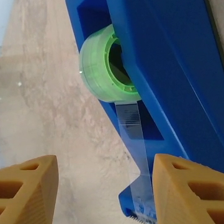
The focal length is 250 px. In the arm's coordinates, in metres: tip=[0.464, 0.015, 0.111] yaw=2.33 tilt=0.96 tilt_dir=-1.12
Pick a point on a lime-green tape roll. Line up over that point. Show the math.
Lime-green tape roll: pixel (105, 68)
Going straight down, the gripper lands at: (183, 133)
Error right in the image ~ -0.026 m
Error up in the image ~ 0.032 m
Image right, in the arm's axes = (cos(yaw), sin(yaw)) = (cos(2.33), sin(2.33)) = (-0.688, 0.725)
Image up, in the arm's axes = (-sin(yaw), cos(yaw)) = (-0.725, -0.688)
Move = error right * image right + error up * image up = -0.026 * (-0.688, 0.725) + 0.032 * (-0.725, -0.688) = (-0.005, -0.041) m
New position = tip + move = (0.464, 0.015) + (-0.005, -0.041) = (0.459, -0.026) m
Length of the move = sqrt((-0.005)**2 + (-0.041)**2) = 0.041 m
Already lined up (within 0.02 m)? 0.041 >= 0.02, so no
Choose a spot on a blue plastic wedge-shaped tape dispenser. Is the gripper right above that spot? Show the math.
Blue plastic wedge-shaped tape dispenser: pixel (168, 35)
Going straight down, the gripper lands at: (183, 133)
Error right in the image ~ -0.015 m
Error up in the image ~ 0.047 m
Image right, in the arm's axes = (cos(yaw), sin(yaw)) = (cos(2.33), sin(2.33)) = (-0.688, 0.725)
Image up, in the arm's axes = (-sin(yaw), cos(yaw)) = (-0.725, -0.688)
Move = error right * image right + error up * image up = -0.015 * (-0.688, 0.725) + 0.047 * (-0.725, -0.688) = (-0.024, -0.043) m
New position = tip + move = (0.464, 0.015) + (-0.024, -0.043) = (0.440, -0.028) m
Length of the move = sqrt((-0.024)**2 + (-0.043)**2) = 0.049 m
Lined up (within 0.02 m)? 0.049 >= 0.02, so no
